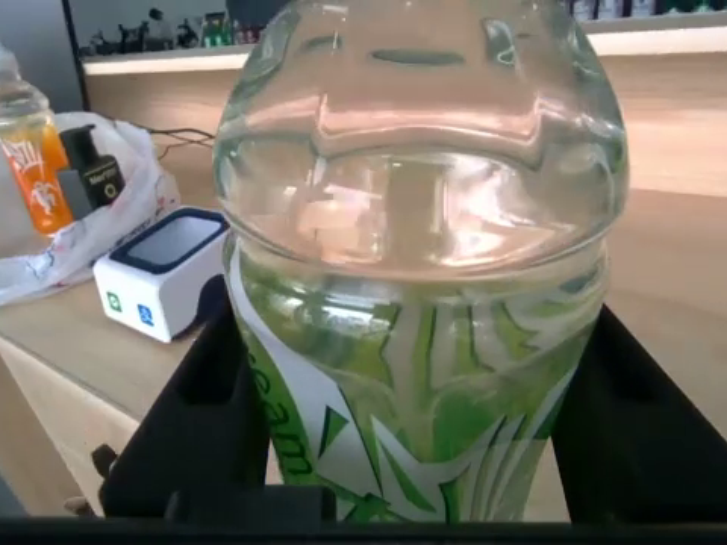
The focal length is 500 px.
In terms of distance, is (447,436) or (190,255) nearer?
(447,436)

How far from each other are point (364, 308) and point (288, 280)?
1.3cm

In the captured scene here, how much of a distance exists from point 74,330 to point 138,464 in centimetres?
42.5

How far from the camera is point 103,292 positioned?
0.416m

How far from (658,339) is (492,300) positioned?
0.307 metres

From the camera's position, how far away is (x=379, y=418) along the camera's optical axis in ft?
0.252

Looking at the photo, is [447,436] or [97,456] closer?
[447,436]

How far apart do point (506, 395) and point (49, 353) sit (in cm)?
43.4

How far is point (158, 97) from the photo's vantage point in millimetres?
961

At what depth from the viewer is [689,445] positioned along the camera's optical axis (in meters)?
0.069

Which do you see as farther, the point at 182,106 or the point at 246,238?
the point at 182,106

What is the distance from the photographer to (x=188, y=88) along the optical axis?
89.7cm

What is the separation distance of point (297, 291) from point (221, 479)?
1.09 inches

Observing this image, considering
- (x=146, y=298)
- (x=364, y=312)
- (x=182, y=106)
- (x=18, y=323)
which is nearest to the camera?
(x=364, y=312)

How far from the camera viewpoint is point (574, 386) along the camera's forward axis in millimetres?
88

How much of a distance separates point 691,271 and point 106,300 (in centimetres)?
47.1

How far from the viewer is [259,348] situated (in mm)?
81

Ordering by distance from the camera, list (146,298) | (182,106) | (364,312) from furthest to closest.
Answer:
(182,106), (146,298), (364,312)

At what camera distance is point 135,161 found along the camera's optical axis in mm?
592

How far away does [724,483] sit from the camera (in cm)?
6.3

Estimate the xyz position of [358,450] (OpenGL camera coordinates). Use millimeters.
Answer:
(-1, -29, -81)

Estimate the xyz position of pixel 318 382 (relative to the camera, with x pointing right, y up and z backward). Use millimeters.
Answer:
(-7, -17, -77)

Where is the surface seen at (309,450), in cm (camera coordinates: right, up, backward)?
(-0.9, -3.1, -8.6)
